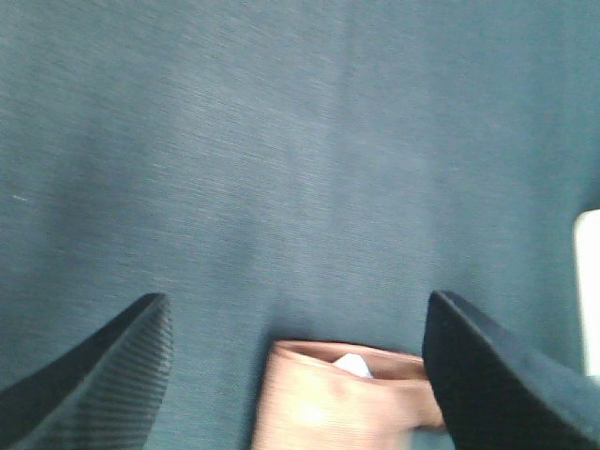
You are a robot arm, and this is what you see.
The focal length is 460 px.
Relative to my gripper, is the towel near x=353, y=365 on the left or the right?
right
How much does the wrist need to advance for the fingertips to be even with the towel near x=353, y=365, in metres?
0.15 metres
